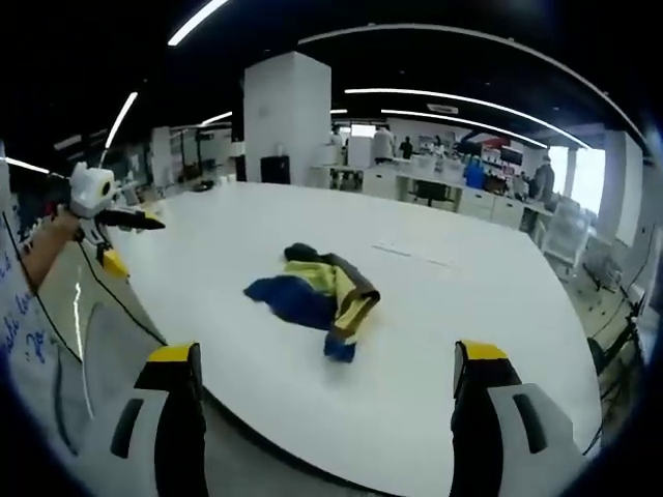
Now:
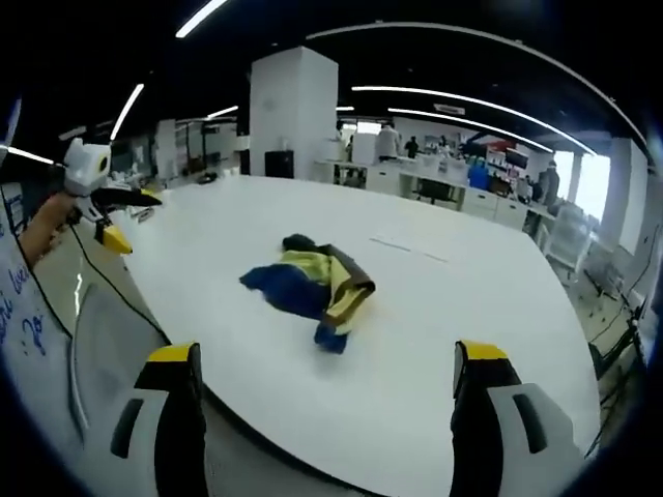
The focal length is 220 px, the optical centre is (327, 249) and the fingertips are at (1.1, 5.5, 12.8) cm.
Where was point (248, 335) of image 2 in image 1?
[256, 348]
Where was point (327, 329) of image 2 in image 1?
[336, 341]
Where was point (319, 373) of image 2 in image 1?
[328, 383]
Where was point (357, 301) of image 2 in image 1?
[364, 311]
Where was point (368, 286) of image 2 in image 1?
[373, 295]
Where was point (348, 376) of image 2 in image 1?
[354, 385]
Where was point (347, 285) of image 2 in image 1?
[353, 295]
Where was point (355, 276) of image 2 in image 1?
[360, 287]
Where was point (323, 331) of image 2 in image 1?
[332, 343]
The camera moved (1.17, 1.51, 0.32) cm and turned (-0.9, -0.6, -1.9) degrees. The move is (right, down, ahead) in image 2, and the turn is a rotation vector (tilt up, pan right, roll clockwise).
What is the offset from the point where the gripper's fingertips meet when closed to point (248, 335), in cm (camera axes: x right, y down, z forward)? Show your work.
Same point in image 1: (256, 348)
Lens distortion: too large to triangulate
Depth by eye ≈ 32.6 cm
Right of the camera ≈ -13.1 cm
Down from the camera ≈ 14.4 cm
From the fingertips = (right, down, depth) − fingertips = (-13.1, 14.4, 32.6) − (1.1, 5.5, 12.8) = (-14.2, 8.9, 19.8) cm
Is that point where the fingertips would close? no
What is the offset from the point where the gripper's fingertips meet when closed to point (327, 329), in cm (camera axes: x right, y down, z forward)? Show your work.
Same point in image 1: (336, 341)
Lens distortion: small
Without the rotation = (336, 341) rotated by (0.9, 0.6, 1.9) degrees = (335, 337)
Disparity in x = 335 − 327 = 8 px, too small to triangulate
Depth by eye ≈ 27.9 cm
Right of the camera ≈ 0.0 cm
Down from the camera ≈ 10.7 cm
From the fingertips = (right, down, depth) − fingertips = (0.0, 10.7, 27.9) − (1.1, 5.5, 12.8) = (-1.1, 5.2, 15.1) cm
Is that point where the fingertips would close? no
